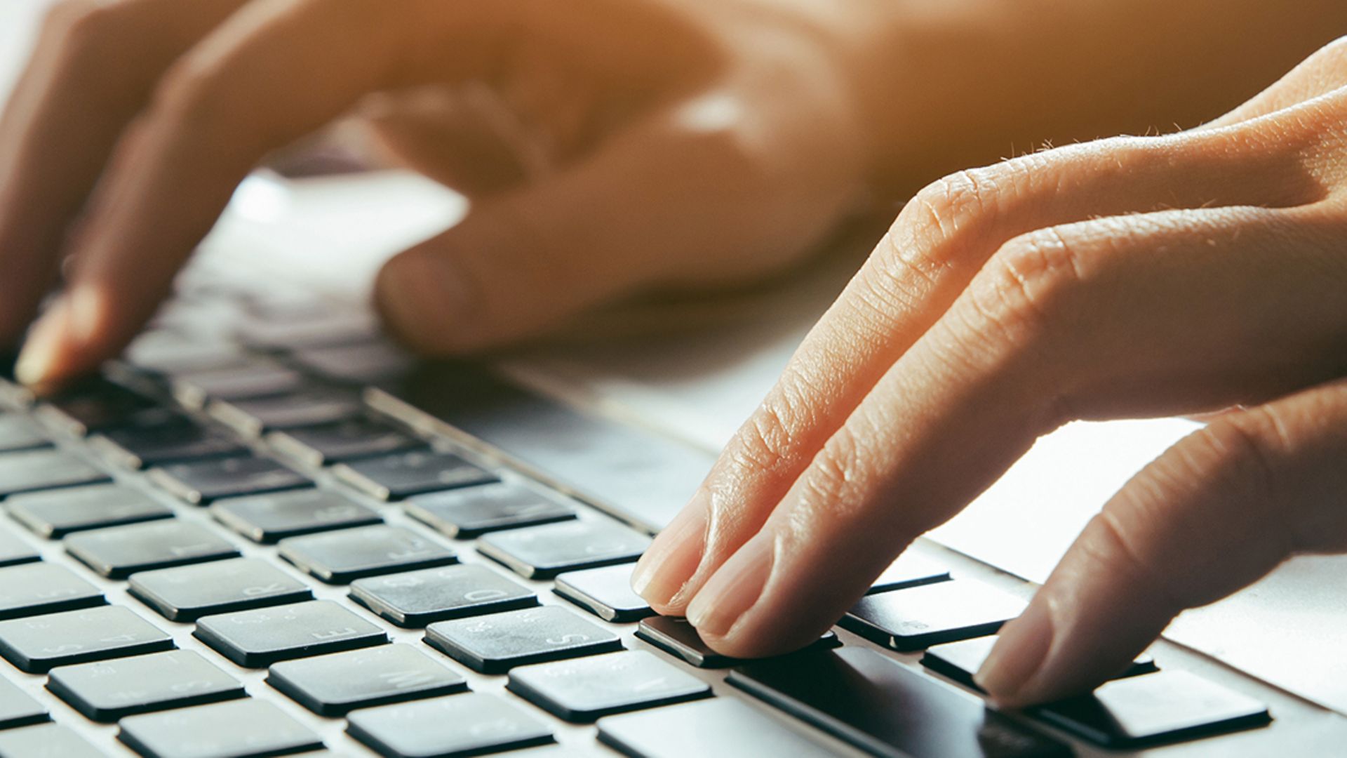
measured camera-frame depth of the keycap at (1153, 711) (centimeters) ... 16.7
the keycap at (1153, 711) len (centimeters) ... 1.8
